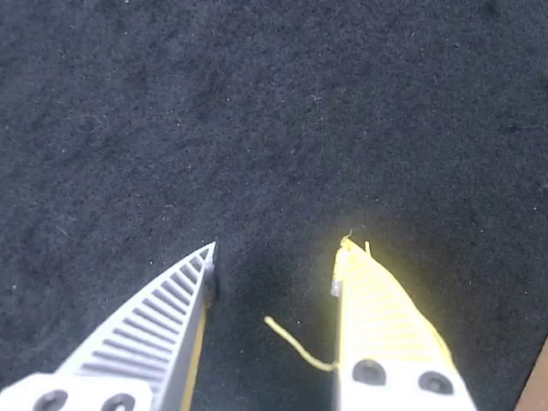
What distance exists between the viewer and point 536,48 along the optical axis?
18.9 centimetres

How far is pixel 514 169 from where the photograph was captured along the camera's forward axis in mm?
174

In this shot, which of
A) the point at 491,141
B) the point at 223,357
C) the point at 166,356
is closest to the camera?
the point at 166,356

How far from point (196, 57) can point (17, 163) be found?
0.083 meters

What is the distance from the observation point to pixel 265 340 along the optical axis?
14.7 cm

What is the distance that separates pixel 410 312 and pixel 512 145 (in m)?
0.124

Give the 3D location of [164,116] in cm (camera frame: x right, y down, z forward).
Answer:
(-4.1, -3.5, 16.1)

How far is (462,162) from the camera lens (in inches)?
6.74

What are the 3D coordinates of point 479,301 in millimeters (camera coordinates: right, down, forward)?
(88, 41, 160)

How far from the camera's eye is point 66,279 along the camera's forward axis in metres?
0.144

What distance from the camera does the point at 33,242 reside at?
0.477 feet

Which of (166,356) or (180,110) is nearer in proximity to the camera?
(166,356)

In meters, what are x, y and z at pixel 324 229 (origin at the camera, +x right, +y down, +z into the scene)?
(0.025, 0.012, 0.158)

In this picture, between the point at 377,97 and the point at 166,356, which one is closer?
the point at 166,356

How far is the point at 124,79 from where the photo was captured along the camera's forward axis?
0.531 ft

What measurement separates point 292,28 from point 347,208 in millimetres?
84

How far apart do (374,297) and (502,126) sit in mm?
124

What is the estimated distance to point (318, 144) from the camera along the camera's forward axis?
0.165m

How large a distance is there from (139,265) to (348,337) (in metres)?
0.089

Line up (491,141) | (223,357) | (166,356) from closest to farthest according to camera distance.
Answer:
1. (166,356)
2. (223,357)
3. (491,141)

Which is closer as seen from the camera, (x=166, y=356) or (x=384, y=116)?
(x=166, y=356)

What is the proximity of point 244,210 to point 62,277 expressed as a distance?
72 millimetres

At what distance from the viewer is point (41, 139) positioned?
0.153m
